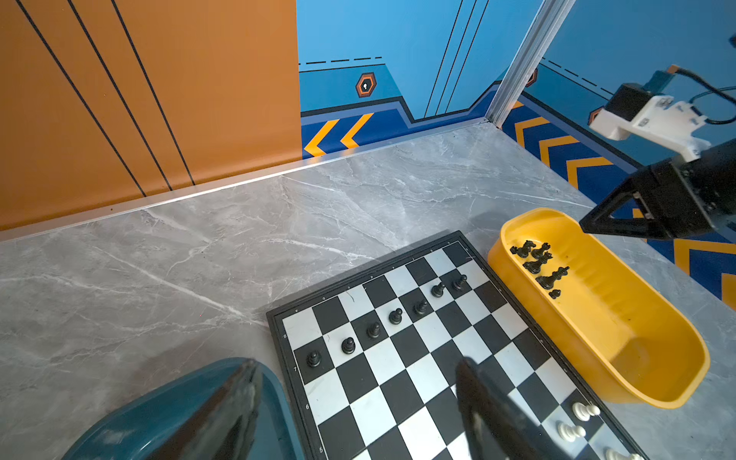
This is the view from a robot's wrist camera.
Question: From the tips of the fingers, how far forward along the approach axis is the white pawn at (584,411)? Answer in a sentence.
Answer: The white pawn at (584,411) lies ahead of the gripper tips, along the gripper axis, by 10.2cm.

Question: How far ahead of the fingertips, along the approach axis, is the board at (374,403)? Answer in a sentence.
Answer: The approach-axis offset between the TCP and the board is 10.0cm.

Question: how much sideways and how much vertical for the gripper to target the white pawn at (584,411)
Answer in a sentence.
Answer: To point right at the white pawn at (584,411), I need to shift 24.8cm right and 20.8cm down.

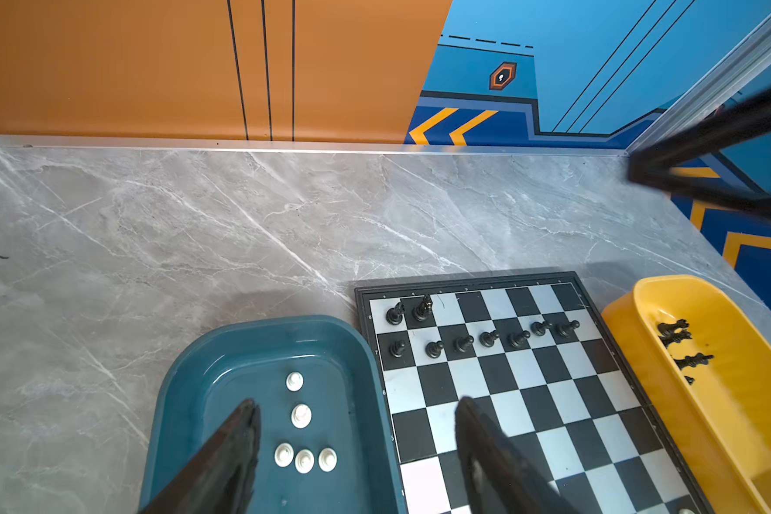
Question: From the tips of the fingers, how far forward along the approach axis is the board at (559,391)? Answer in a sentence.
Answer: The board lies ahead of the gripper tips, along the gripper axis, by 15.3cm.

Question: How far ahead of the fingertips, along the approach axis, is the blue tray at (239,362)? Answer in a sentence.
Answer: The approach-axis offset between the TCP and the blue tray is 14.5cm.

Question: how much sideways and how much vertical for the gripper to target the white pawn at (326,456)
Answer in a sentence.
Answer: To point right at the white pawn at (326,456), I need to shift 2.6cm left and 18.1cm down.

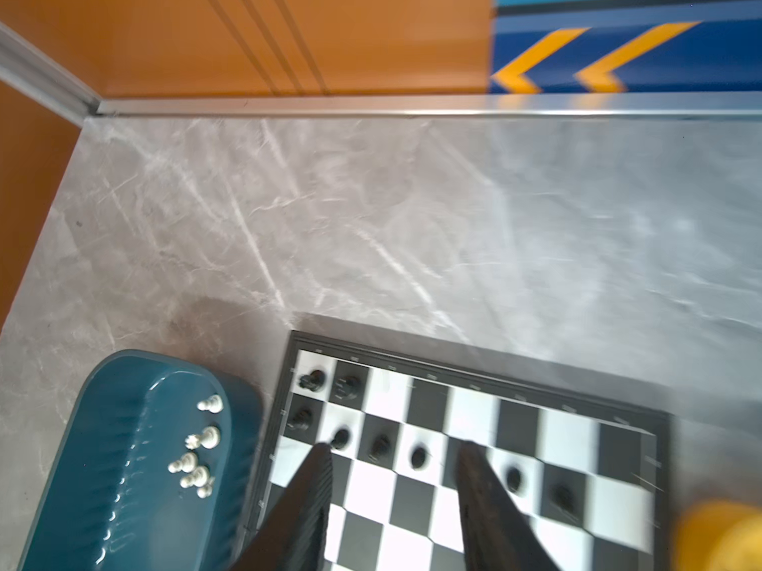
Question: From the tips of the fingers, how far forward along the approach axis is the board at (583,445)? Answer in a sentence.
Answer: The board lies ahead of the gripper tips, along the gripper axis, by 10.5cm.

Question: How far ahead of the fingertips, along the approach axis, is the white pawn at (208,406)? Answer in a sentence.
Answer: The approach-axis offset between the TCP and the white pawn at (208,406) is 17.9cm.

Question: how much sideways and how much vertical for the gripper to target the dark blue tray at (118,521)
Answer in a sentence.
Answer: To point right at the dark blue tray, I need to shift 26.9cm left and 27.5cm down.

